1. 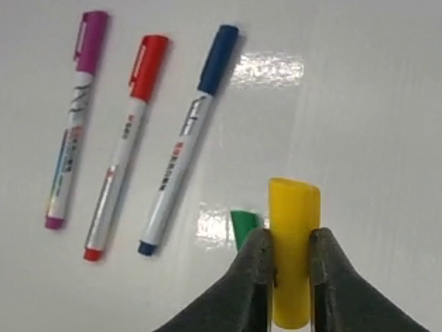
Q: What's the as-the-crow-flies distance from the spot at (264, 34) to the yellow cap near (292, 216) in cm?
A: 20.7
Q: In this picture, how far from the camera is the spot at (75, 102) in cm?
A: 36.2
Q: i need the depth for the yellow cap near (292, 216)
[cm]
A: 13.6
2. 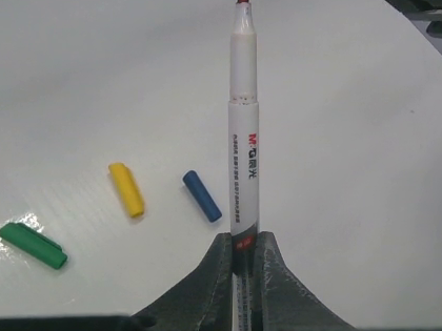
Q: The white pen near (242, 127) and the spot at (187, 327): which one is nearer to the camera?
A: spot at (187, 327)
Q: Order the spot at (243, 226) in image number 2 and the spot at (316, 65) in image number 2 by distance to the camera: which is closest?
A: spot at (243, 226) in image number 2
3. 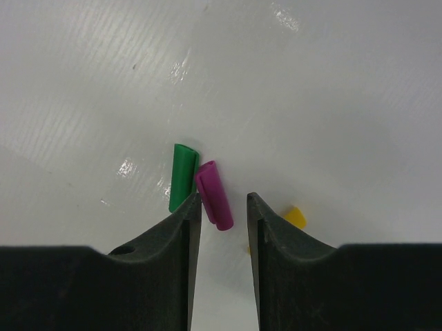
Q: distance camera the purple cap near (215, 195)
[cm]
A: 16.0
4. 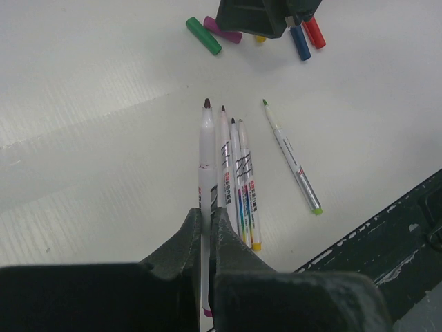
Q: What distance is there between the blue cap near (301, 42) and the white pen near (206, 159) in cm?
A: 24.5
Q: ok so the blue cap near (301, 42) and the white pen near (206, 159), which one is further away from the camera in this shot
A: blue cap
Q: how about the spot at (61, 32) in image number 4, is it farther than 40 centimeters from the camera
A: No
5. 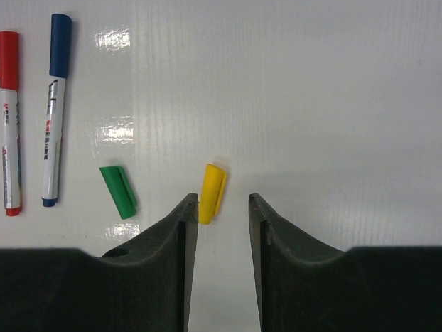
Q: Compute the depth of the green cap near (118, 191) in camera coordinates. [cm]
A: 20.1
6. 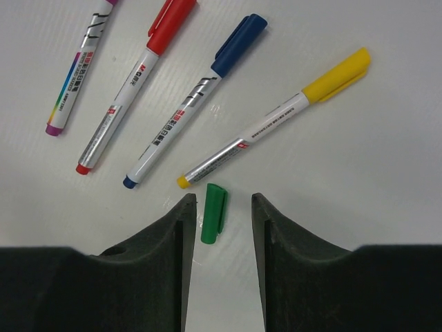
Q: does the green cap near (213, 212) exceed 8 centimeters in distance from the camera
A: Yes
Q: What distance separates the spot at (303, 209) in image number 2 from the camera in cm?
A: 34.7
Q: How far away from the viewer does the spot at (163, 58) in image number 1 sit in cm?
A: 34.9
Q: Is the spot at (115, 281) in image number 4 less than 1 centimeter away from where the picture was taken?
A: No
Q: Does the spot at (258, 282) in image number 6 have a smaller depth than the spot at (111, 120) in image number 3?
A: No
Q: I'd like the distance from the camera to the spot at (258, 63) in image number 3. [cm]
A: 14.7
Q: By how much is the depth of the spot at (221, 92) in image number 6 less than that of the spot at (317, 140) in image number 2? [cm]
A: 21.1
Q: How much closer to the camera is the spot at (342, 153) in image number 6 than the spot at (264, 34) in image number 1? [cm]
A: 15.0
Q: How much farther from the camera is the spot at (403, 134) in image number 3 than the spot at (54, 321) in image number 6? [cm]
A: 12.1
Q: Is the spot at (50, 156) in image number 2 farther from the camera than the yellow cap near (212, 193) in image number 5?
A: Yes
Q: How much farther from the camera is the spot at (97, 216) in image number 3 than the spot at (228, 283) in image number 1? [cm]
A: 6.9
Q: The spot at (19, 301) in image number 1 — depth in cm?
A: 36.5
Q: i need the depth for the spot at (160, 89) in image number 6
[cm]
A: 18.3
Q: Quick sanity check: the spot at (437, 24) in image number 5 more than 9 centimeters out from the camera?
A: Yes
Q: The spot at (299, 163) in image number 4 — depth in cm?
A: 29.2
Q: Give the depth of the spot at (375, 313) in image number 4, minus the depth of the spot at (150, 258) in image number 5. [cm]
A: -3.3
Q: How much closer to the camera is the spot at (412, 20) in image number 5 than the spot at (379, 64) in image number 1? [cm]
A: 13.6
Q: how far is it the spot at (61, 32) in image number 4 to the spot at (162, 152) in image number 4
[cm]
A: 13.4
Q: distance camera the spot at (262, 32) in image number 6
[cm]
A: 16.8
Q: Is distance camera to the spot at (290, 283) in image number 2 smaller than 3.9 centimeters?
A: No
